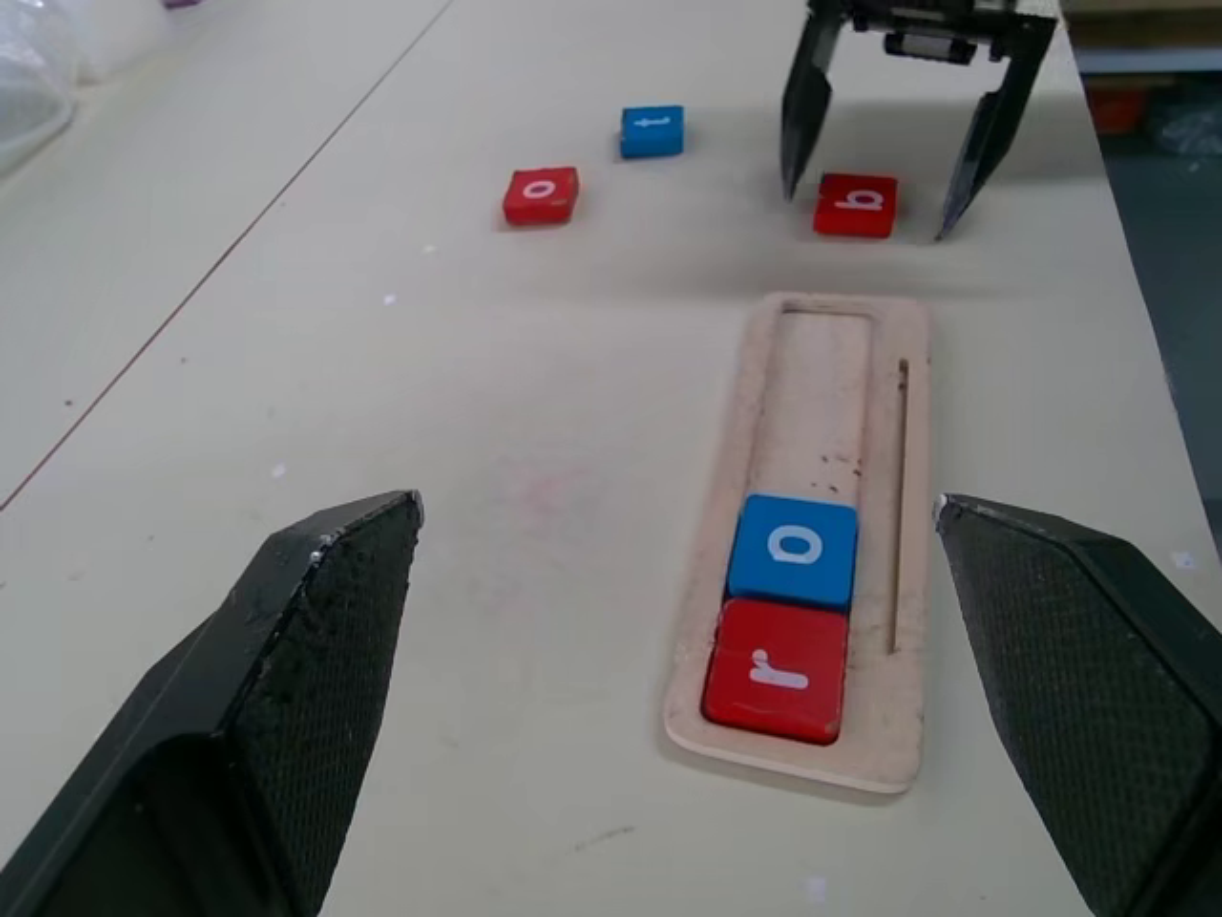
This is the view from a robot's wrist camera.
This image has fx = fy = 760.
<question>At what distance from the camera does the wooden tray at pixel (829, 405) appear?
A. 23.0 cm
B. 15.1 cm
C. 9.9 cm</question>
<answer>A. 23.0 cm</answer>
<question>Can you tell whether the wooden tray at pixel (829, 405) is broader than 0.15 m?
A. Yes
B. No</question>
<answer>B. No</answer>
